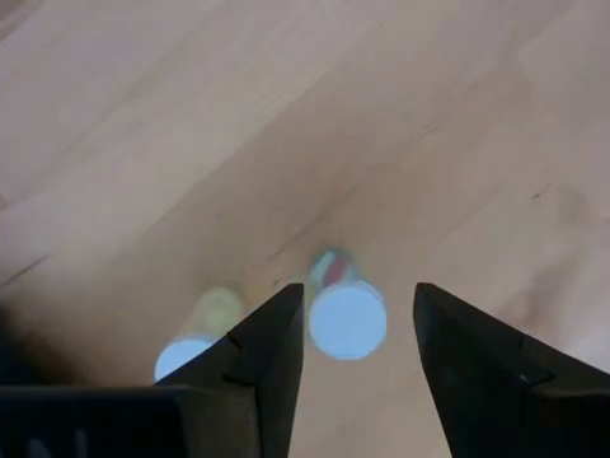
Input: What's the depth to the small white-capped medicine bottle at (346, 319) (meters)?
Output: 0.137 m.
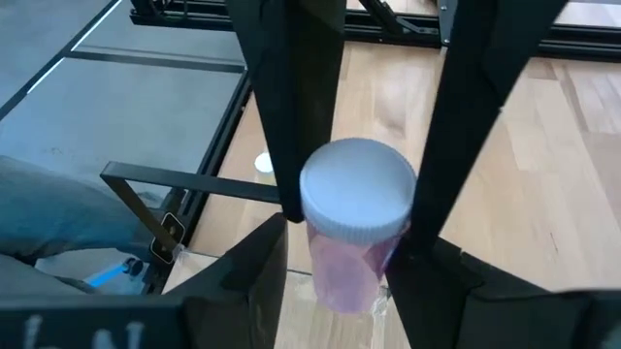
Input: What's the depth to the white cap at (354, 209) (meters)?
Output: 0.067 m.
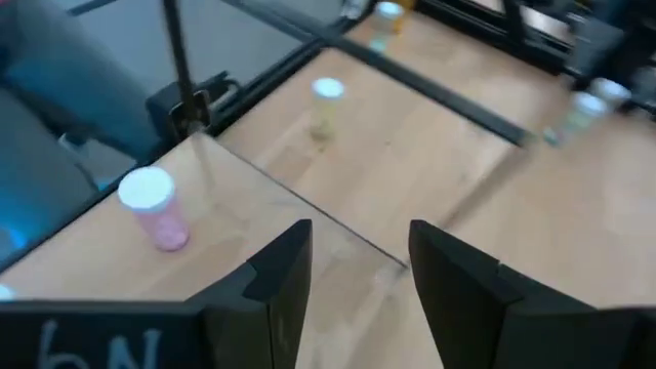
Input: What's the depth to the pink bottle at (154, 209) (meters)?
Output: 0.172 m.
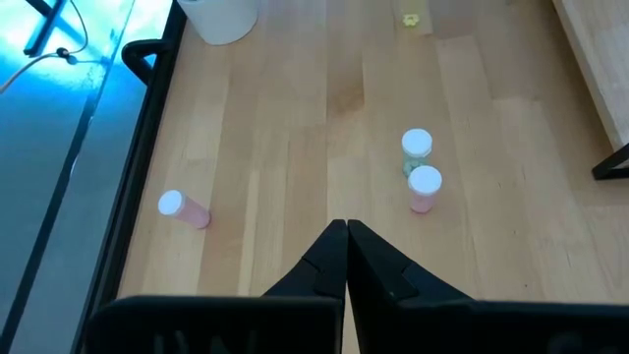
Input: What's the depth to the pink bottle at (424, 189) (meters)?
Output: 0.267 m.
